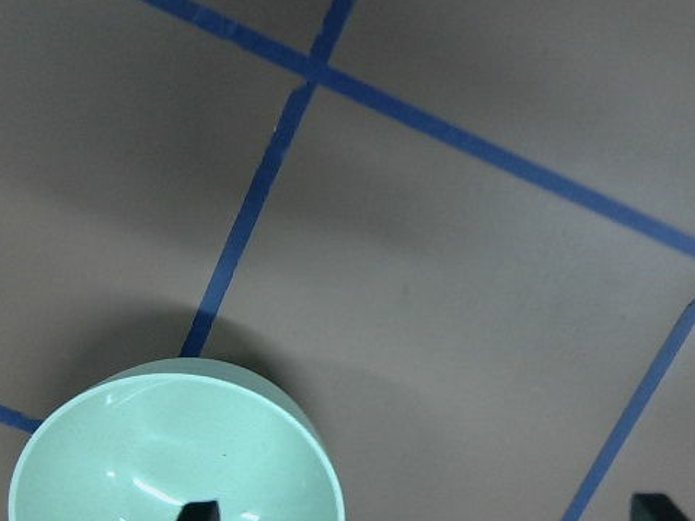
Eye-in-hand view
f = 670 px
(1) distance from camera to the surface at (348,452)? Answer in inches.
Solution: That's 14.5 inches.
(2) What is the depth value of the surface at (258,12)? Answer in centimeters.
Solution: About 31.5 centimeters from the camera.
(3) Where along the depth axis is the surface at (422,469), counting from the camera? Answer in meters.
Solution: I'd estimate 0.372 meters.
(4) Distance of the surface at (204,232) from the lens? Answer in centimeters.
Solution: Approximately 33.9 centimeters.
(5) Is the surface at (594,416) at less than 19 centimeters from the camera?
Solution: no
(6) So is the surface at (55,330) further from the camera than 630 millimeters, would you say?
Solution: no
